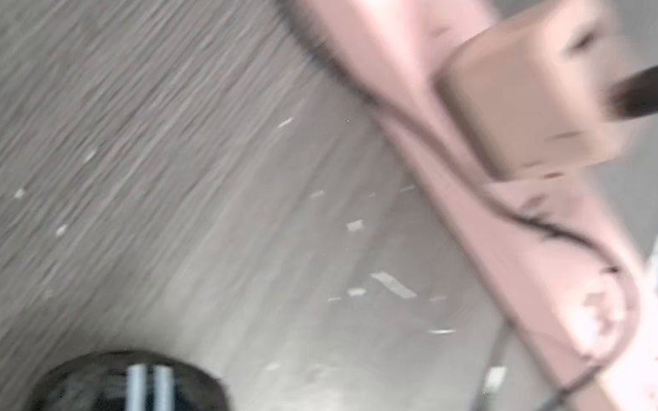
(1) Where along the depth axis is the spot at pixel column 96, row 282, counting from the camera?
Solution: 15.4cm.
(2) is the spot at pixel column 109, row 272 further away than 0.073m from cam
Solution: Yes.
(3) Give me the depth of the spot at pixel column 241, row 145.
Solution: 18.3cm.
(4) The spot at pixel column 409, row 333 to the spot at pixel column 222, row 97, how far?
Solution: 10.2cm.
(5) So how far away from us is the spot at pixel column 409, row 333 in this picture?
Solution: 20.8cm.
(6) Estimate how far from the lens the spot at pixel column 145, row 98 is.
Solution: 16.8cm.
